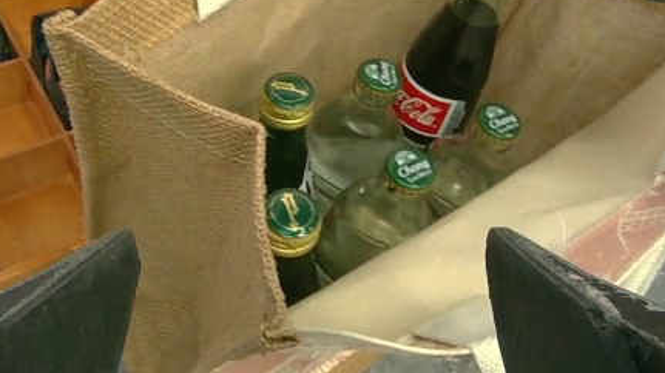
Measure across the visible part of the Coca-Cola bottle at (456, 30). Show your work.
Actual size ≈ 3.9 cm
Endpoints: (433, 18), (492, 48)
Size in pixels = √((492 - 433)² + (48 - 18)²) = 66 px
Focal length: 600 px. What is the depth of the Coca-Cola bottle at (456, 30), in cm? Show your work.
Distance = focal length · actual size / size in pixels = 600 · 3.9 / 66 = 35.5 cm
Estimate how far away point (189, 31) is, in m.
0.253
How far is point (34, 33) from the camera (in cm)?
44.0
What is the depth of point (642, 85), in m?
0.332
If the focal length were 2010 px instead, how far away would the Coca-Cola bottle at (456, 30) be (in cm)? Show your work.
Distance = focal length · actual size / size in pixels = 2010 · 3.9 / 66 = 118.8 cm
